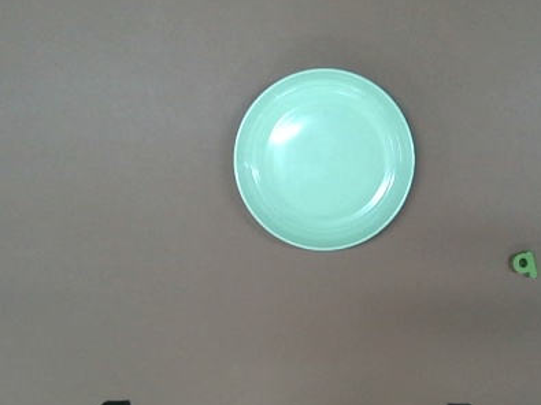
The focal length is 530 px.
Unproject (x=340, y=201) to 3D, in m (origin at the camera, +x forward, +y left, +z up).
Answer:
(0.610, -0.081, 0.000)

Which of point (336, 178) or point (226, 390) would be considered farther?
point (226, 390)

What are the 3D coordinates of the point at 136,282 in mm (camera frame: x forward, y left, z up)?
(653, 160, -97)

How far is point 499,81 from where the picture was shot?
581 mm

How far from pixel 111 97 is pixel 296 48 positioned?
220 millimetres

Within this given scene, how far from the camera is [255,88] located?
2.017ft

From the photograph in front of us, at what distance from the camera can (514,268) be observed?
596mm

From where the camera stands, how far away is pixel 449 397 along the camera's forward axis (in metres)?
0.620

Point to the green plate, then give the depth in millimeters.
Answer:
(325,160), 608 millimeters

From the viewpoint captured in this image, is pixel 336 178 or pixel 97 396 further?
pixel 97 396

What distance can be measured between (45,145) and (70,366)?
0.271 meters

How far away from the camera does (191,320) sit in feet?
2.132

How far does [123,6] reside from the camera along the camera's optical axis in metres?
0.625

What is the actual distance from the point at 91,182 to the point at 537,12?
21.40 inches

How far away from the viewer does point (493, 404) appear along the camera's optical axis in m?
0.615

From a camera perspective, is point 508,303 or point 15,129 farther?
point 15,129

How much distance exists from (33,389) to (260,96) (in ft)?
1.521

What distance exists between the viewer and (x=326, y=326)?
24.82 inches
